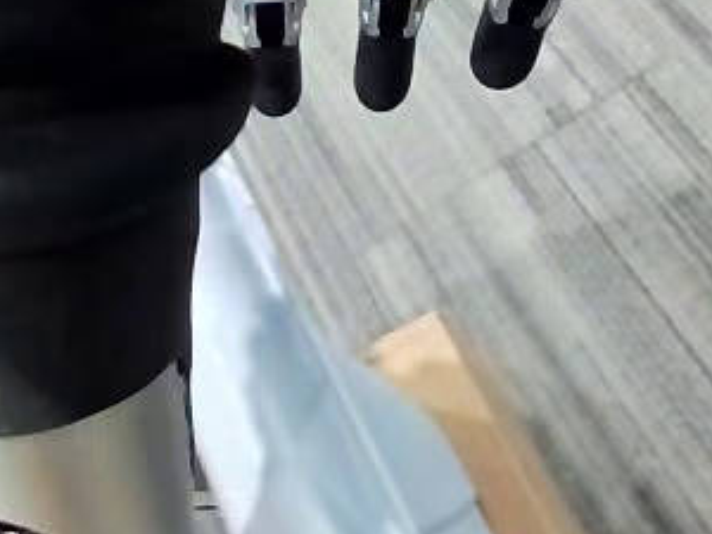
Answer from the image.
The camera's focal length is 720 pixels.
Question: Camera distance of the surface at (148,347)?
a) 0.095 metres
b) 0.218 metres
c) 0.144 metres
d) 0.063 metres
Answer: d

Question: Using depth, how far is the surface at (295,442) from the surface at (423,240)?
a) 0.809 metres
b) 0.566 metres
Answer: b

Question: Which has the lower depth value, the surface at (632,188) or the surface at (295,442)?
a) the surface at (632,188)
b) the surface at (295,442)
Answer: b

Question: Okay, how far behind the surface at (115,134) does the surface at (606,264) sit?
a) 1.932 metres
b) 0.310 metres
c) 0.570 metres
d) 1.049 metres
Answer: c

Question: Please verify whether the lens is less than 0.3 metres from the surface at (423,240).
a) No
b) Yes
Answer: a

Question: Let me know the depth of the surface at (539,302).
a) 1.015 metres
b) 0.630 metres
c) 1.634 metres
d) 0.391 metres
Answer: b

